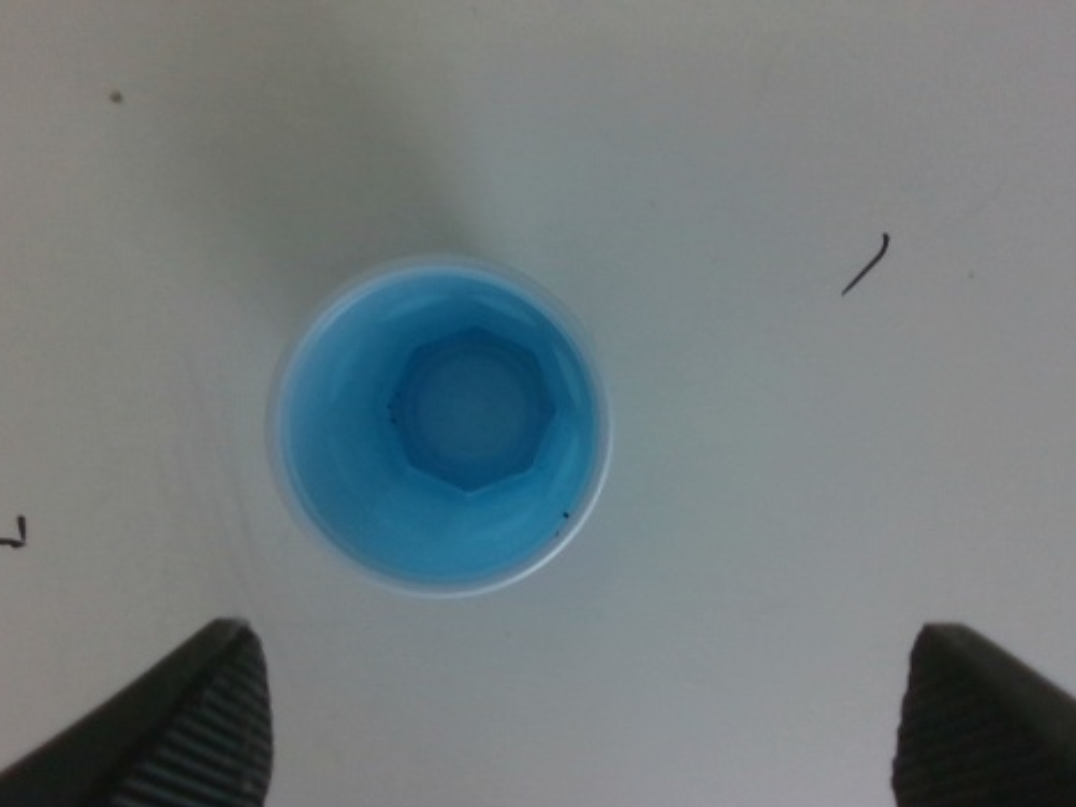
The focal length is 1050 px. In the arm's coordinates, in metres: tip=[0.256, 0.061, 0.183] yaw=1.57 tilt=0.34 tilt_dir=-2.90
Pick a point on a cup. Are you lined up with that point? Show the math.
Cup: pixel (441, 427)
Going straight down, the gripper lands at: (607, 508)
Offset right in the image ≈ -0.047 m
Offset up in the image ≈ 0.023 m
Image right, in the arm's axes = (cos(yaw), sin(yaw)) = (cos(1.57), sin(1.57)) = (0.001, 1.000)
Image up, in the arm's axes = (-sin(yaw), cos(yaw)) = (-1.000, 0.001)
Move = offset right × image right + offset up × image up = -0.047 × (0.001, 1.000) + 0.023 × (-1.000, 0.001) = (-0.023, -0.047) m
Target = tip + move = (0.256, 0.061) + (-0.023, -0.047) = (0.233, 0.014) m
Distance to move = √((-0.023)² + (-0.047)²) = 0.052 m
Lined up (within 0.02 m)? 0.052 ≥ 0.02, so no
